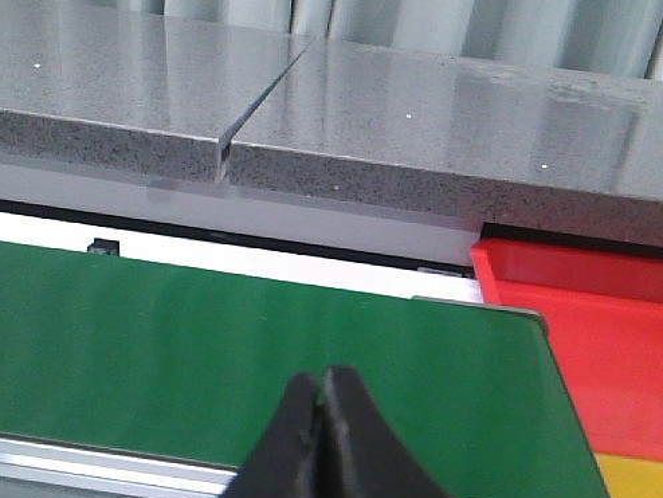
Out of the point at column 159, row 444 and the point at column 138, row 163, closest to the camera is the point at column 159, row 444.
Comparing how far the point at column 471, row 8 and the point at column 117, row 184 are from the camera, the farther is the point at column 471, row 8.
The depth at the point at column 493, row 269 is 56.4 cm.
In camera coordinates, the point at column 71, row 97 has a depth of 58.0 cm.
